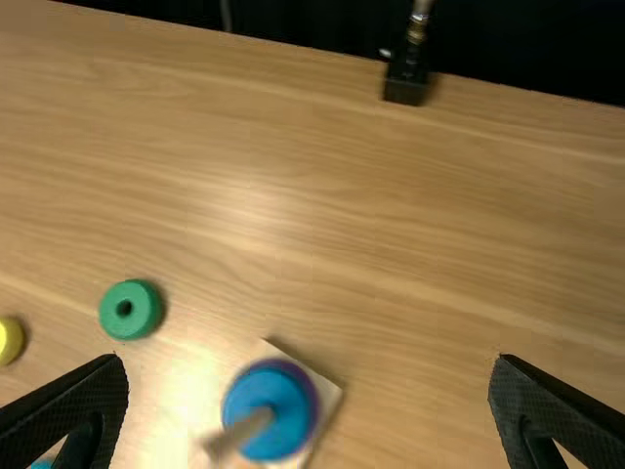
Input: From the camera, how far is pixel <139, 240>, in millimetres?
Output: Approximately 392 mm
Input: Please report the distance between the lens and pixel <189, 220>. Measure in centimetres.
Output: Approximately 39.1 cm
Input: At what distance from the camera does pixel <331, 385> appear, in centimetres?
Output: Approximately 31.4 cm
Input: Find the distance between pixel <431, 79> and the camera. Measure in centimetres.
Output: Approximately 40.1 cm
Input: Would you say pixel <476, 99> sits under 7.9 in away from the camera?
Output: No
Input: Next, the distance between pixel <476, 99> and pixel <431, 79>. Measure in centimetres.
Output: Approximately 5.1 cm
